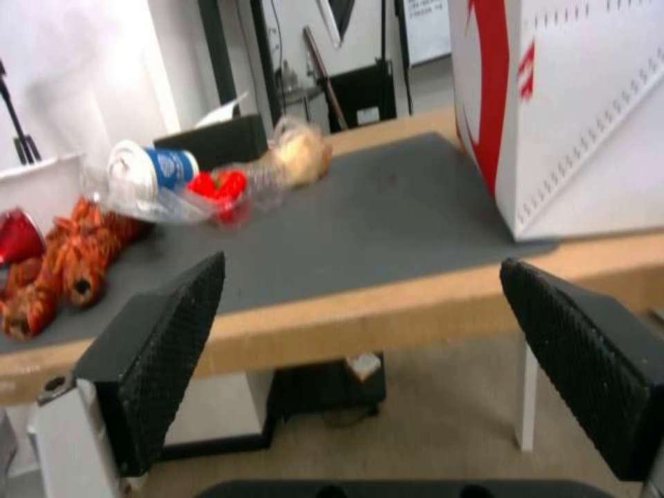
> Compute the norm of the vector from the blue-and-white paper cup near (148, 170) to point (550, 192). I need it in inches. Return JSON.
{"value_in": 19.9}
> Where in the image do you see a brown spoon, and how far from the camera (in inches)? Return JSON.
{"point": null, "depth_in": null}
